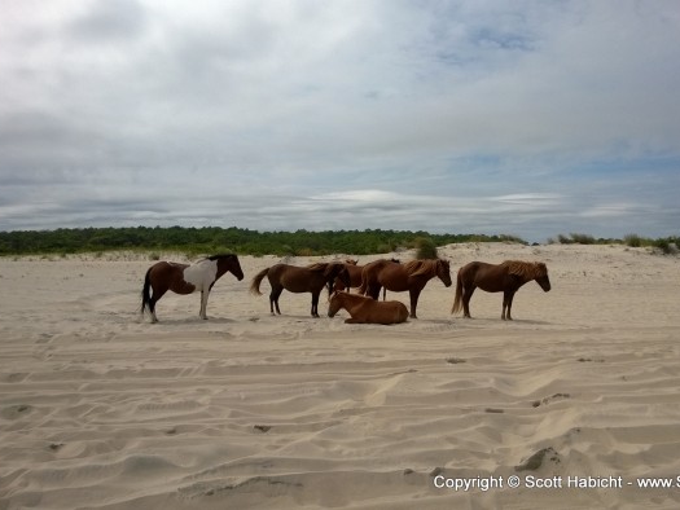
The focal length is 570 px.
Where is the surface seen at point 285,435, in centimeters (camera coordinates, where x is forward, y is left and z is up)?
(475, 45, -150)

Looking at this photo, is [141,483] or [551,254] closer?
[141,483]

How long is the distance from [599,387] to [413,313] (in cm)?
648

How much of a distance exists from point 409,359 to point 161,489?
14.0 feet

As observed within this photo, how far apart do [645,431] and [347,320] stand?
680cm

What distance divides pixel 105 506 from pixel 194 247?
3780 centimetres

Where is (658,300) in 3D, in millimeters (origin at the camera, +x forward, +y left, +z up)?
(15884, -9157, -1326)

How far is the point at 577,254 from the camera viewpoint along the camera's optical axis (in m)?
28.8

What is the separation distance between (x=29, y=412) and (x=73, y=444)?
1.11m

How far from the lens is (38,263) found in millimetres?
27090

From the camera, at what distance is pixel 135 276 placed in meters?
22.9

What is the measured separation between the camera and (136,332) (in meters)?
9.65

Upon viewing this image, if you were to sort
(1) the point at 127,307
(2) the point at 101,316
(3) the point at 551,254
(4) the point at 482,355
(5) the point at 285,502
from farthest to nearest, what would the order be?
(3) the point at 551,254 > (1) the point at 127,307 > (2) the point at 101,316 > (4) the point at 482,355 > (5) the point at 285,502

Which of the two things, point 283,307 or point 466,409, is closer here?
point 466,409

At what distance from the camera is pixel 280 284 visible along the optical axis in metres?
13.2

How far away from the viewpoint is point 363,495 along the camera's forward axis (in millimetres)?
3760

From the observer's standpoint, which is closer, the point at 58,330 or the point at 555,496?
the point at 555,496

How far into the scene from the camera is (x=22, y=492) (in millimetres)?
3774

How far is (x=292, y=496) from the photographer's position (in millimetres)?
3750

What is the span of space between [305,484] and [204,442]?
1.10 meters

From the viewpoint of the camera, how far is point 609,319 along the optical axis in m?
12.2

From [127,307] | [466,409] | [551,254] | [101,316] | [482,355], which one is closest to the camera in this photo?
[466,409]

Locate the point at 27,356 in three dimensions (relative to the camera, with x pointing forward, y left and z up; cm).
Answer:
(746, 395, -129)
